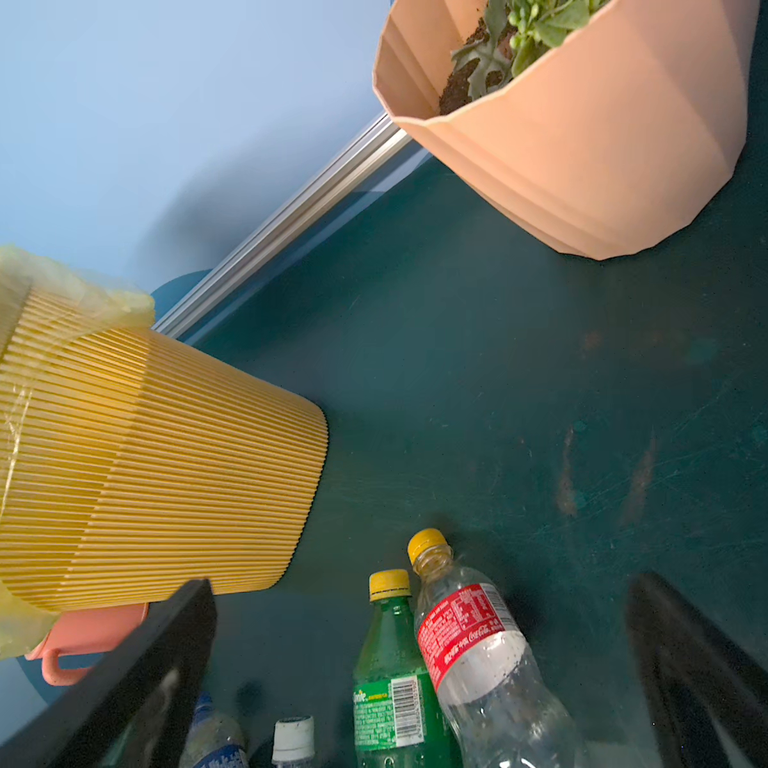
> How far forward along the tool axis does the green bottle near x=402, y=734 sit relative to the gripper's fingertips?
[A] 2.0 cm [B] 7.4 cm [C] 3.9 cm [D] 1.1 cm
[B] 7.4 cm
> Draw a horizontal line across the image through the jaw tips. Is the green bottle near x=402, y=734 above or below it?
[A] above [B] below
[B] below
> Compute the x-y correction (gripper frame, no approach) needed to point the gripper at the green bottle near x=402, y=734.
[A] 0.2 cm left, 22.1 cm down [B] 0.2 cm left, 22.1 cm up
[A] 0.2 cm left, 22.1 cm down
